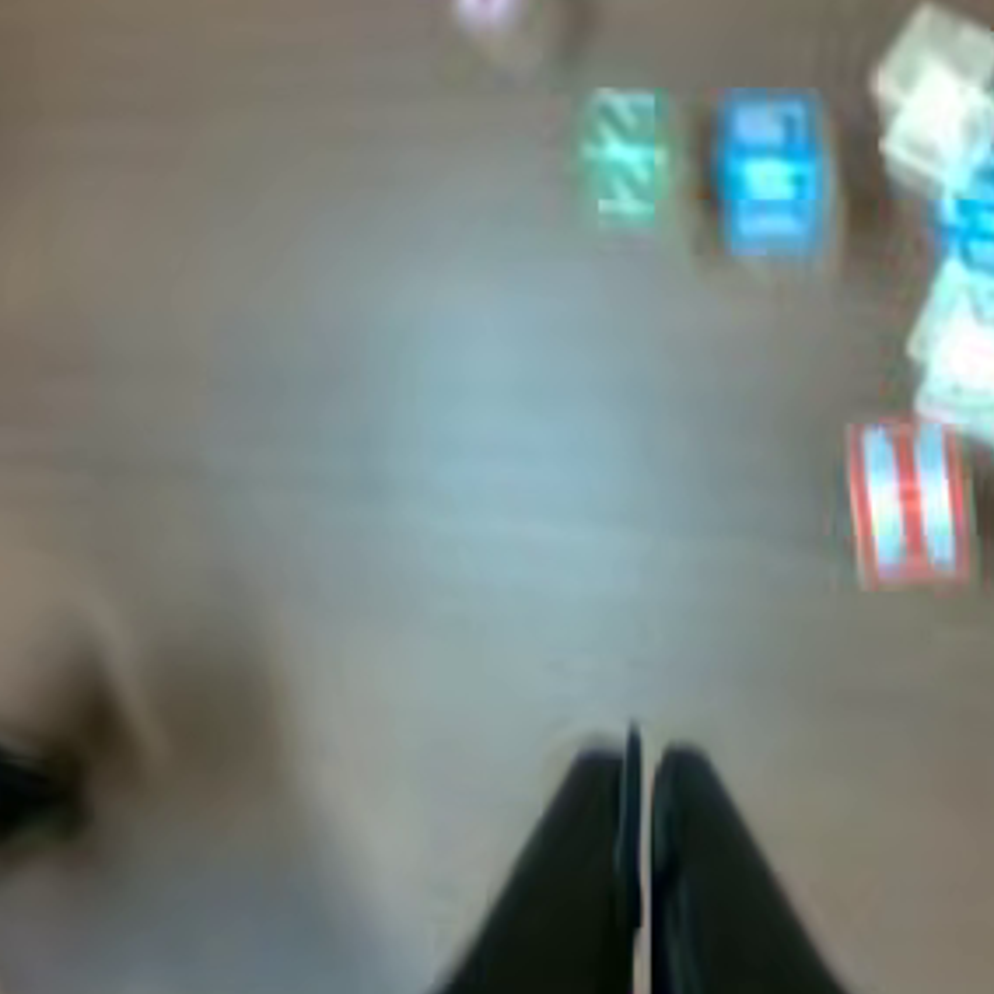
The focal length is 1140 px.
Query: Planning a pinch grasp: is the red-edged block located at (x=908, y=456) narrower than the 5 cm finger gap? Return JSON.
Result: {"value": true}
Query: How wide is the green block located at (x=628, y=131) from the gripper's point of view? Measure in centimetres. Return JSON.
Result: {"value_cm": 3.2}
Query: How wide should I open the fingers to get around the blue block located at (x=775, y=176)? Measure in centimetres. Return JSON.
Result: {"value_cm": 3.3}
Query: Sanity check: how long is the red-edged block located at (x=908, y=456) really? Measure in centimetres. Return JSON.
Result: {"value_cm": 4.4}
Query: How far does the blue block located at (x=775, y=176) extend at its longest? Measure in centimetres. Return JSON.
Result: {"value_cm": 5.2}
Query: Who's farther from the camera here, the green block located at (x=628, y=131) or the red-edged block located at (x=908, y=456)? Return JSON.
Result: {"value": "green block"}
